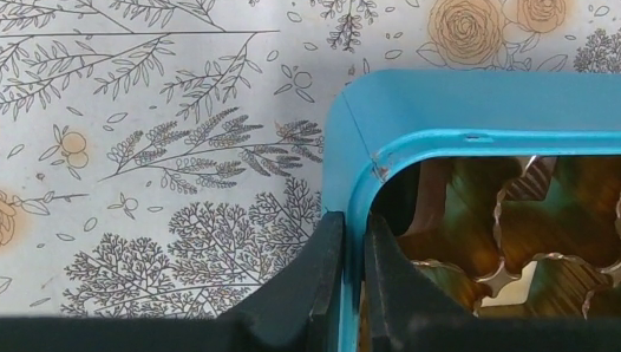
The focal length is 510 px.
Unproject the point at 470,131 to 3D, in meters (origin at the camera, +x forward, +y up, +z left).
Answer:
(0.123, 0.011, -0.040)

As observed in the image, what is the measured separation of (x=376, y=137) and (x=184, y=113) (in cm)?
13.2

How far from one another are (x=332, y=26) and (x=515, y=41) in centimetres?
9.2

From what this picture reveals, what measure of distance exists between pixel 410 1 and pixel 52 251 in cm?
20.0

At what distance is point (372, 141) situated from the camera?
12.8 cm

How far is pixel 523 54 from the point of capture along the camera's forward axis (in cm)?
24.2

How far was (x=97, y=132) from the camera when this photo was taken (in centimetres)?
23.6

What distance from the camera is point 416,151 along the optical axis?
120 millimetres

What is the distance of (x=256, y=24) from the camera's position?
0.768 ft

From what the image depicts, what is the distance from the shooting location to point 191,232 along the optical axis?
24.3cm

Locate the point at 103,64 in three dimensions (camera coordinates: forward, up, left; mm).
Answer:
(233, 50, 91)

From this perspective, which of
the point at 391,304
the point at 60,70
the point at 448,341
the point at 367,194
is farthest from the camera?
the point at 60,70

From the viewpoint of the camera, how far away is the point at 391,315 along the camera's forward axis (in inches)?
2.93

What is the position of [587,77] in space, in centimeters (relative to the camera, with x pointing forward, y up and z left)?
(17.3, 3.6, -10.0)

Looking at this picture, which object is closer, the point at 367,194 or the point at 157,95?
the point at 367,194

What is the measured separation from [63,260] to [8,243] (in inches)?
0.93

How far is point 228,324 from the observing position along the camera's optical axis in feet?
0.114

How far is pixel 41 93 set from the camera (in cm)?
23.3

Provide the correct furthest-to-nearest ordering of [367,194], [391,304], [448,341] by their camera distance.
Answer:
[367,194], [391,304], [448,341]

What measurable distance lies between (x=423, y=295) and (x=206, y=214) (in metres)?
0.172

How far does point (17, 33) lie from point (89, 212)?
8.3cm

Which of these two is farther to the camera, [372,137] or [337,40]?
[337,40]

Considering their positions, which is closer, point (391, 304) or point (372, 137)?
point (391, 304)
